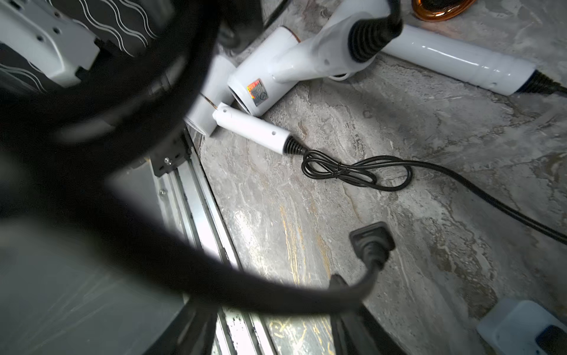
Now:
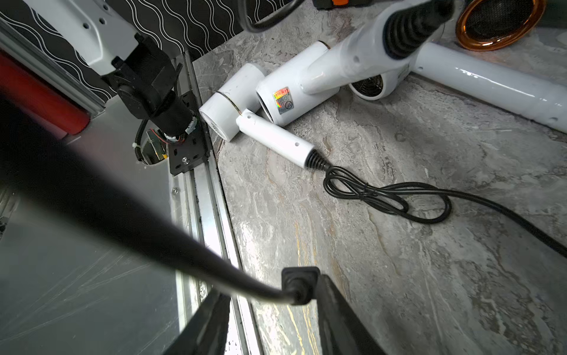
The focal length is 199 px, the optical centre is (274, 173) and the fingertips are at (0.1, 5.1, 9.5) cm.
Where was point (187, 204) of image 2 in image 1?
[176, 203]
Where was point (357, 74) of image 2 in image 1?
[327, 71]
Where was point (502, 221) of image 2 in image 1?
[453, 180]
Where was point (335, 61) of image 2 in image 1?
[305, 58]
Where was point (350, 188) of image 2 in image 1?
[326, 168]
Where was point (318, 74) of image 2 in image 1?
[288, 66]
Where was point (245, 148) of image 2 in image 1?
[225, 141]
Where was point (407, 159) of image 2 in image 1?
[375, 134]
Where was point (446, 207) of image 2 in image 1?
[409, 174]
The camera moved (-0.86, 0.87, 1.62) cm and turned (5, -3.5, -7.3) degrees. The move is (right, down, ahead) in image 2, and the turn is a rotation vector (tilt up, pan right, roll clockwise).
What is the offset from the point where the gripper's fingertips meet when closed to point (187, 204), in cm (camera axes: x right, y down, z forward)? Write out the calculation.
In image 1: (176, 203)
Lens distortion: small
Corrected for the turn = (176, 203) rotated by (-5, 3.5, 7.3) degrees = (185, 208)
Parallax in y = 208 - 204 = 4 px, too small to triangulate
Depth ~ 31.1 cm
Right of the camera ~ -13.6 cm
Down from the camera ~ 4.4 cm
Offset = (right, down, depth) - fingertips = (-13.6, 4.4, 31.1) - (0.1, 5.1, 9.5) = (-13.7, -0.7, 21.6) cm
If I closed now, would that point be between the fingertips? no
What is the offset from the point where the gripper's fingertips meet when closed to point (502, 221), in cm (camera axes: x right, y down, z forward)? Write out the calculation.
In image 1: (453, 180)
Lens distortion: small
Corrected for the turn = (453, 180) rotated by (-5, 3.5, 7.3) degrees = (475, 224)
Parallax in x = 475 - 502 = -27 px
Pixels from centre = 475 - 274 = 201 px
Depth = (focal length * move right - pixels from centre * move ahead) / parallax = (199 * (-0.86) - 201 * 1.62) / (-27) = (-171.14 - 325.62) / (-27) = -496.76 / (-27) = 18.4 cm
Right of the camera ~ 21.1 cm
Down from the camera ~ 4.1 cm
Offset = (right, down, depth) - fingertips = (21.1, 4.1, 18.4) - (0.1, 5.1, 9.5) = (21.0, -1.0, 8.9) cm
If I closed now, would that point be between the fingertips? no
